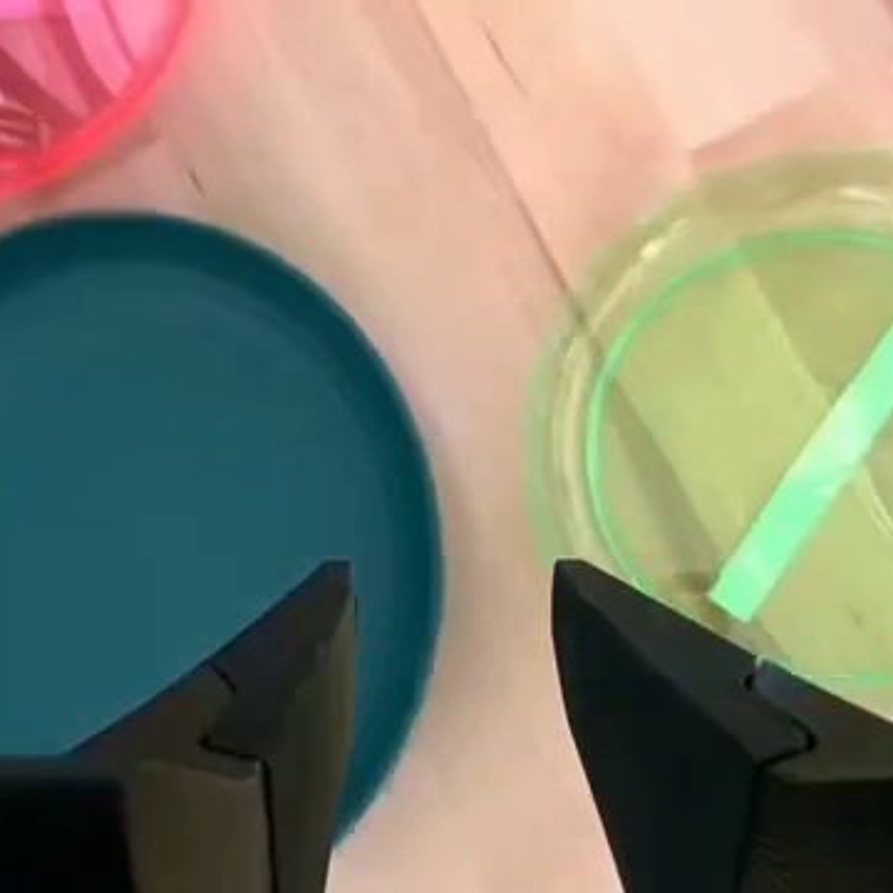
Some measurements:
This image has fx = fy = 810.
The teal plate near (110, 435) is positioned to the gripper's left.
Along the gripper's pointing direction, the teal plate lies ahead of the fingertips by 0.132 m.
